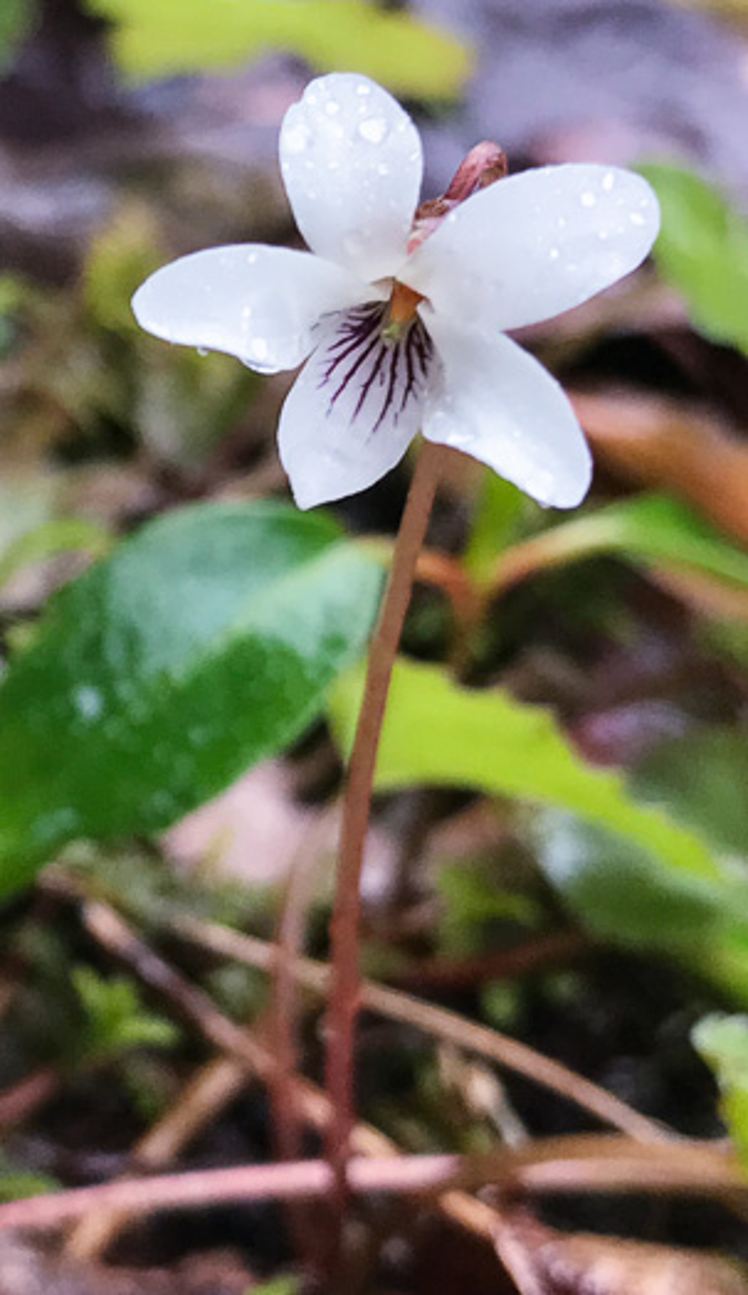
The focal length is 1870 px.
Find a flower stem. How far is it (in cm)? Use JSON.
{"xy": [364, 812], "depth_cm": 7.6}
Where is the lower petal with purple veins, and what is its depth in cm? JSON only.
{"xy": [354, 403], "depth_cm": 7.0}
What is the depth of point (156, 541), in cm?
10.0
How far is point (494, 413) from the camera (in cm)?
6.6
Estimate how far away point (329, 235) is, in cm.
6.7
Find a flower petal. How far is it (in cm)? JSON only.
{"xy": [536, 245], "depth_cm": 6.5}
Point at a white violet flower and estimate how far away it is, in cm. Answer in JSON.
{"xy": [411, 297], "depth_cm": 6.9}
